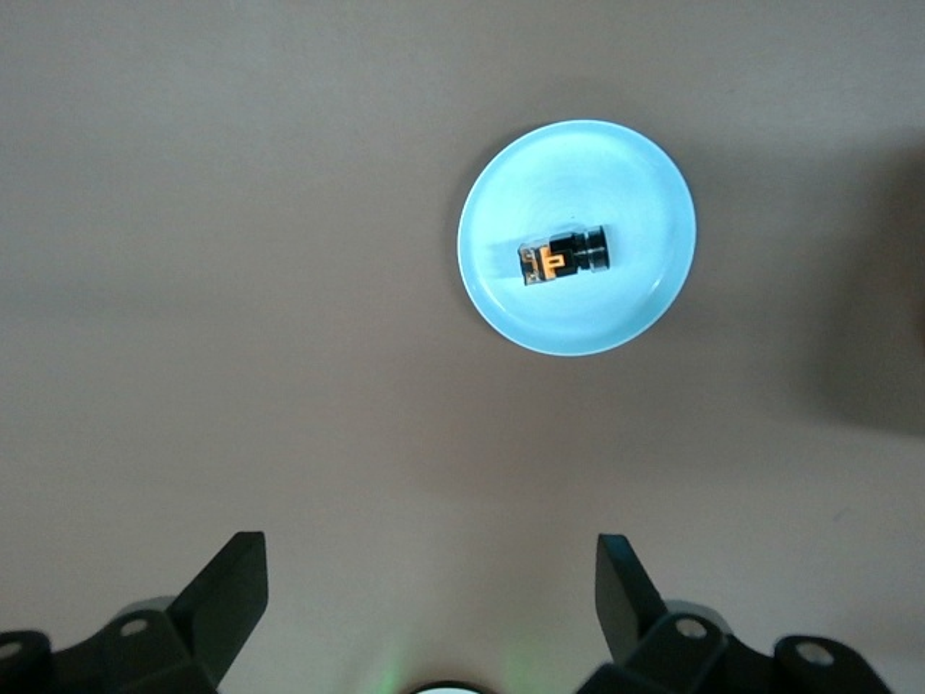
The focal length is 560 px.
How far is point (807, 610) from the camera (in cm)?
60.2
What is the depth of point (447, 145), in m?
0.433
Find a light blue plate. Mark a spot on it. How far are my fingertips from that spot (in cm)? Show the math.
Where the fingertips would meet: at (431, 565), depth ≈ 16.4 cm
Light blue plate: at (575, 174), depth ≈ 43.4 cm
Forward = object depth − fingertip depth = 43.4 − 16.4 = 27.0 cm
Right of the fingertips ≈ 9.5 cm
Down from the fingertips ≈ -20.1 cm
Straight-line distance = √(forward² + right² + down²) = √(27.0² + 9.5² + (-20.1)²) = 35.0 cm
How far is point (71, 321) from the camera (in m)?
0.498
